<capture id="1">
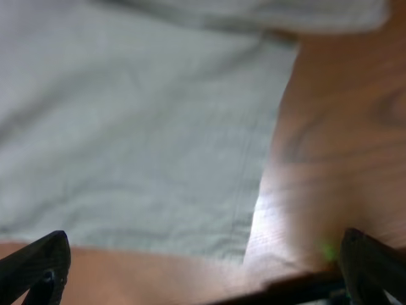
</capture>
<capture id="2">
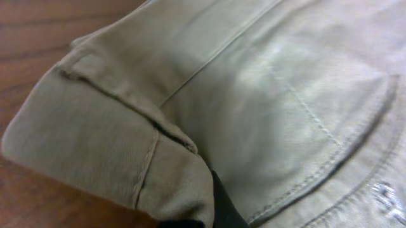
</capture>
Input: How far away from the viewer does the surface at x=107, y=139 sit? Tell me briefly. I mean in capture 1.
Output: Somewhere near 0.286 m.
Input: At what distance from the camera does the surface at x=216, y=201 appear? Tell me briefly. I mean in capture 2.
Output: 0.066 m or so.
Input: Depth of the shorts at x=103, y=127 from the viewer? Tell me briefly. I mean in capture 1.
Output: Approximately 0.282 m.
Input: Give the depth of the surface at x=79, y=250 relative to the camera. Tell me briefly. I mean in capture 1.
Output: The depth is 0.340 m.
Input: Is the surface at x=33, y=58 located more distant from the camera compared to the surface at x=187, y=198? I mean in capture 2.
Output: Yes.
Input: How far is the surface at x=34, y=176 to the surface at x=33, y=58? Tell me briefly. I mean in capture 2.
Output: roughly 0.057 m
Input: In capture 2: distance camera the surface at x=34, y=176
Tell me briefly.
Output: Roughly 0.091 m.
